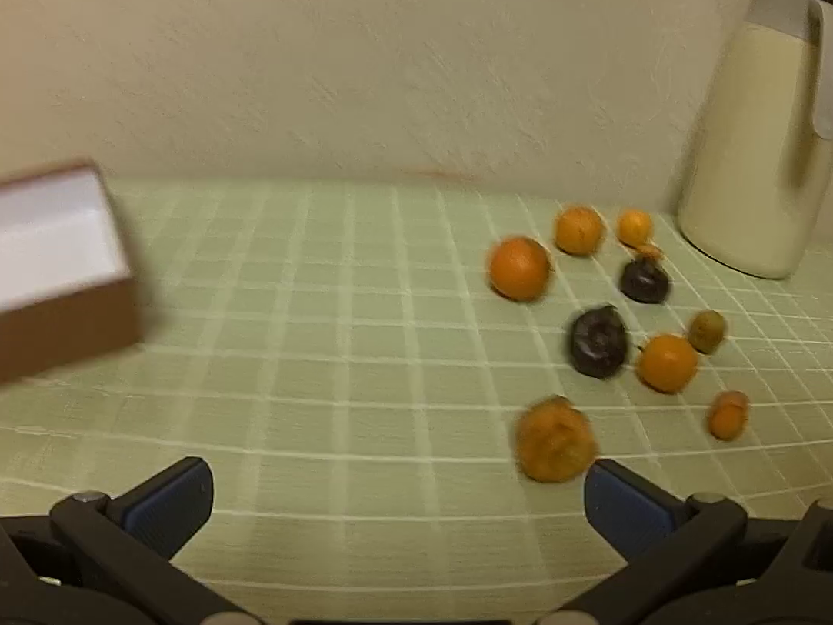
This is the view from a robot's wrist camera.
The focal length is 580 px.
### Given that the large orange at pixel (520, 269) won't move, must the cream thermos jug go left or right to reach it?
left

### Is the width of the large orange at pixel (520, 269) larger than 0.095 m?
No.

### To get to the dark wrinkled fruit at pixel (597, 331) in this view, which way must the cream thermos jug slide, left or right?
left

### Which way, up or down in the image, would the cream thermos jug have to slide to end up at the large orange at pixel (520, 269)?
down

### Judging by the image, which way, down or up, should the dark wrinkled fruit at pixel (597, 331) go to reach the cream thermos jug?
up

